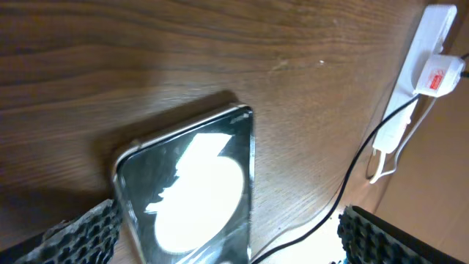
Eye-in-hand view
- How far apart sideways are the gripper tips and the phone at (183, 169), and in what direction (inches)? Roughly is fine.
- Left by 1 in.
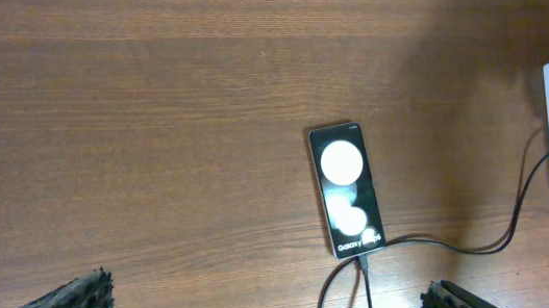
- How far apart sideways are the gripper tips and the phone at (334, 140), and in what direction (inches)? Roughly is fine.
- Right by 3 in.
